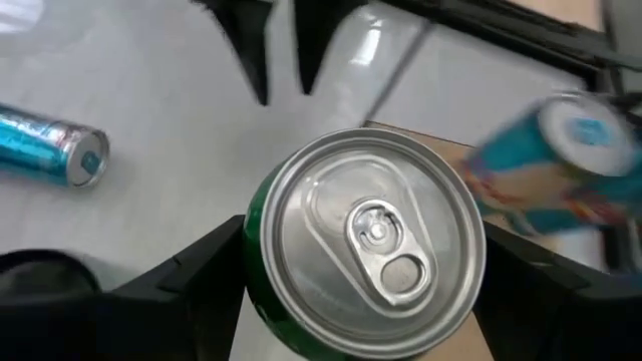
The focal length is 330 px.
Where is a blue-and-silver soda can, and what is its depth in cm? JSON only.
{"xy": [567, 146], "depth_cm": 17.1}
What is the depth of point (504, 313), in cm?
7.7
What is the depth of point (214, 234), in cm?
9.2
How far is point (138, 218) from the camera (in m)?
0.281
